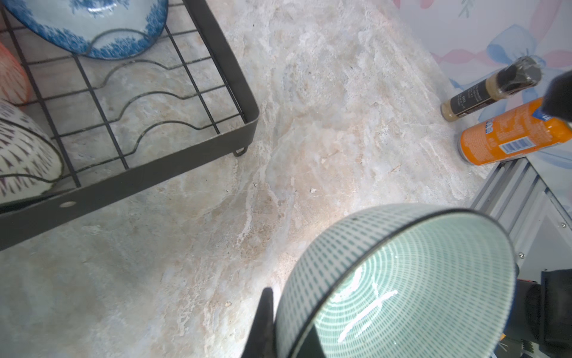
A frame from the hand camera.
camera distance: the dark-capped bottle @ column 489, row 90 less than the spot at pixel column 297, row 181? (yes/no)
no

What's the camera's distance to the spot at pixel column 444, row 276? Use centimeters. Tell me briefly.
I'd estimate 10.3 centimeters.

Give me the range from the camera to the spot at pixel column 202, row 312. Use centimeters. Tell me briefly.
19.9 centimeters from the camera.

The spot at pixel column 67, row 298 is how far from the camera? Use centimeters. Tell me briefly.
It's 17.3 centimeters away.

